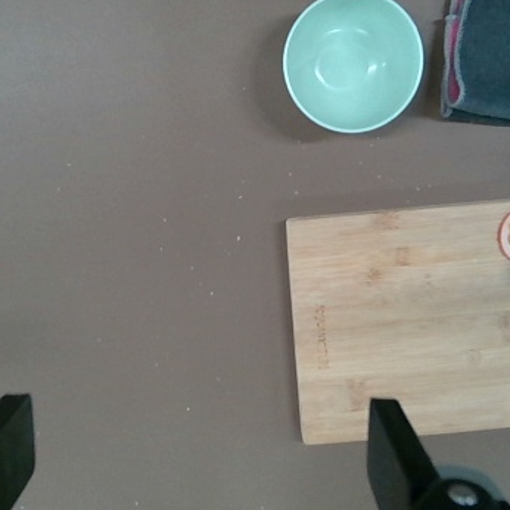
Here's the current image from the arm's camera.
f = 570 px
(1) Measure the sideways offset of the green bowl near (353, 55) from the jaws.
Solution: 11.3 centimeters right.
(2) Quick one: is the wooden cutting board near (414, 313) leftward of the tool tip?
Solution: No.
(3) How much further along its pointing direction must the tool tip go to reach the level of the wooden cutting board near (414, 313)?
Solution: About 38.5 centimeters.
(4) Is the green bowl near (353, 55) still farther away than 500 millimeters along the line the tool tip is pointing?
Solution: No.
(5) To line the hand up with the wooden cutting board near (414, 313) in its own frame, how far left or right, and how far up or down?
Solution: 18.2 centimeters right / 9.3 centimeters down.
